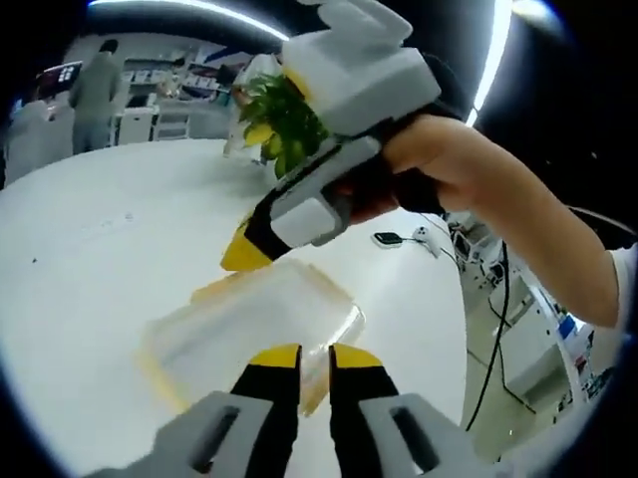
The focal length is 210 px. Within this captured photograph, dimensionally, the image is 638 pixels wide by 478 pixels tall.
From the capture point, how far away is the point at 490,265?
100.58 inches

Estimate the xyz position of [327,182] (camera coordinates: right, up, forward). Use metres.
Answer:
(0.006, 0.030, 0.094)

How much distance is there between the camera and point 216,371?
154 millimetres

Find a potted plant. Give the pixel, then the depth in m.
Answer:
[274,119], 0.362 m

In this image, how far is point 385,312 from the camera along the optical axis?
0.311 metres

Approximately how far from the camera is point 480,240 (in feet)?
5.891

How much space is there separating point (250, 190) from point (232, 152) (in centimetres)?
27.2

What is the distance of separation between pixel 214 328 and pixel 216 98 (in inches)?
166.03

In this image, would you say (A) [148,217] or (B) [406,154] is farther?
(A) [148,217]

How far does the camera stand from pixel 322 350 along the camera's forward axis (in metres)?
0.219

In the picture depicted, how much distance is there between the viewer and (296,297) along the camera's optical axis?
0.273 meters

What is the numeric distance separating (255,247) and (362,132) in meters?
0.086

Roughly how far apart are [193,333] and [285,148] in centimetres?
35.9

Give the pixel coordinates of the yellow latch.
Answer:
(214, 291)

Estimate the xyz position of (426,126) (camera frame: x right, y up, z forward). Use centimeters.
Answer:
(5.3, 5.7, 7.7)

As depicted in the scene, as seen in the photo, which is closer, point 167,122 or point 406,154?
point 406,154

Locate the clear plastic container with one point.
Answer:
(250, 330)

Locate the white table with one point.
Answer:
(91, 250)

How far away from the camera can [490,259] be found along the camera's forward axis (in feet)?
8.430

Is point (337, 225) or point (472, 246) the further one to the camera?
point (472, 246)

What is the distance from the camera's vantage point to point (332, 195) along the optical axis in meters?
0.104
